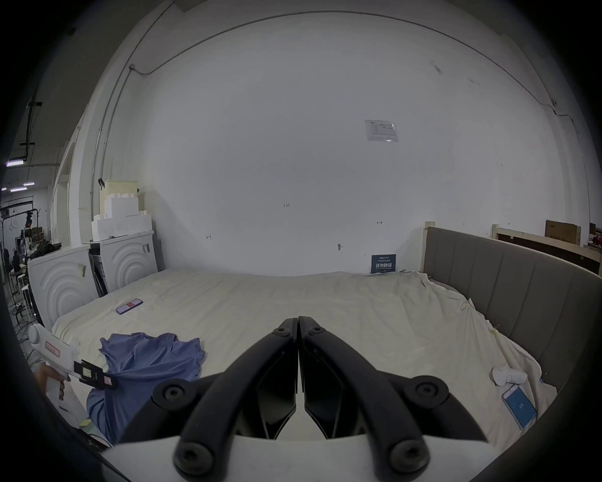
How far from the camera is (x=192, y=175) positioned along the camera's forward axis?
4.001 feet

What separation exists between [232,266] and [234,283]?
11.89 inches

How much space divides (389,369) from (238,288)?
33.45 inches

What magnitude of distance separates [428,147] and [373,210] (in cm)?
67.2

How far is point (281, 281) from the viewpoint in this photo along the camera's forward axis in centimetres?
106.9

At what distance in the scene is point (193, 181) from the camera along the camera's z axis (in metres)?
1.23

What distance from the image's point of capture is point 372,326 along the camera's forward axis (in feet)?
1.82

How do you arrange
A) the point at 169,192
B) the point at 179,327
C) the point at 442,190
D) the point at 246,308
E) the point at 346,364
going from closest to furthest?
the point at 346,364 → the point at 179,327 → the point at 246,308 → the point at 442,190 → the point at 169,192

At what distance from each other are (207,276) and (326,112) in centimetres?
142.5

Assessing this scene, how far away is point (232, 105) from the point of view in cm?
107.9

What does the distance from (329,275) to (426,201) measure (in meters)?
0.86

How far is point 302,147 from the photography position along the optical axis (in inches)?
42.82

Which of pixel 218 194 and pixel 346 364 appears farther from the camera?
pixel 218 194

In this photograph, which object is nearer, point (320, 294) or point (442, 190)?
point (320, 294)

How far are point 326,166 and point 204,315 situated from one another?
1.09 m

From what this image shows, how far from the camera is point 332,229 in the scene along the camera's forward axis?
45.50 inches

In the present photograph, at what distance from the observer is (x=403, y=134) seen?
0.97 m

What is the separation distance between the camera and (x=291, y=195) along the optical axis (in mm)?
1154

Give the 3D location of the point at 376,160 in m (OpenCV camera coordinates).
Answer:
(0.499, -0.538, 1.041)

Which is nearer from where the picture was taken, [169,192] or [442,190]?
[442,190]

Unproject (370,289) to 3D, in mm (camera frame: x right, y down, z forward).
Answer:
(357, 246, 857)

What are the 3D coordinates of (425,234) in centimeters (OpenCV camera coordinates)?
(81.9, -4.6, 100.1)

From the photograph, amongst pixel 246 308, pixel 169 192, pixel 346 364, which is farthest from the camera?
pixel 169 192
